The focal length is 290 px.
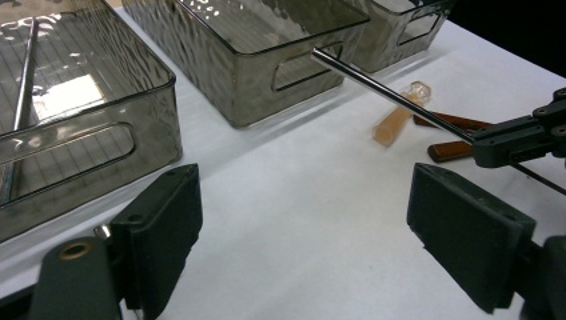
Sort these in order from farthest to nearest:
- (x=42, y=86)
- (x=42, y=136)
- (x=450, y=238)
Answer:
1. (x=42, y=86)
2. (x=42, y=136)
3. (x=450, y=238)

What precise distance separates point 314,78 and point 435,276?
0.641ft

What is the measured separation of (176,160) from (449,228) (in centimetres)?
19.9

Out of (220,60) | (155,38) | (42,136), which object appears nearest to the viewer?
(42,136)

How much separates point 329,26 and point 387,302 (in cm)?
27.2

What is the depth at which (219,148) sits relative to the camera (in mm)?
247

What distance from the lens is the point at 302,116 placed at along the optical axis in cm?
28.8

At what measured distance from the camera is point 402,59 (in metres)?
0.384

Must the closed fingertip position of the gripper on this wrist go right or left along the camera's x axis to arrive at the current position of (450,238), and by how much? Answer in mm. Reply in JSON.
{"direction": "right", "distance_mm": 37}

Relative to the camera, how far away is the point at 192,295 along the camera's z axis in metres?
0.173

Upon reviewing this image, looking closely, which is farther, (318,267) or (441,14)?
(441,14)

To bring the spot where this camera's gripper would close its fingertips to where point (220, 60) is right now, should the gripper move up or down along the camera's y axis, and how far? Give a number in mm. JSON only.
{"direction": "up", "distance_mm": 85}

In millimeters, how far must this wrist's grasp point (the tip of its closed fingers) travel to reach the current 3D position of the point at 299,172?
131

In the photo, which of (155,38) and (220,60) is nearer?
(220,60)

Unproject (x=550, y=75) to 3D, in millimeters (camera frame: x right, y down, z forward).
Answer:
(404, -128, 434)

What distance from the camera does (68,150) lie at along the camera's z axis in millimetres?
219

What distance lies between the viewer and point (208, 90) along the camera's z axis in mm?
267

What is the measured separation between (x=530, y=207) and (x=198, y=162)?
0.975 feet

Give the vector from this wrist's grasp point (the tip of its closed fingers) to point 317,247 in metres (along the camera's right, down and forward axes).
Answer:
(0.015, 0.054, 0.092)

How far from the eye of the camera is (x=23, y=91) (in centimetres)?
24.7

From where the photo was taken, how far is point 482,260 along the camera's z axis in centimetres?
7.0

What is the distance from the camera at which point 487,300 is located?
0.228ft

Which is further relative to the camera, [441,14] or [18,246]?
[441,14]

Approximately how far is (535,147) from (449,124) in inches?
2.11

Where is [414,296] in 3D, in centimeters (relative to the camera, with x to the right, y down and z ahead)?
(8.9, 9.2, 19.4)

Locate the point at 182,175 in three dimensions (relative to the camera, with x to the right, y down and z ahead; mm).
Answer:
(-31, 5, 88)

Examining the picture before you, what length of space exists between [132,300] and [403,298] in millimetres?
180
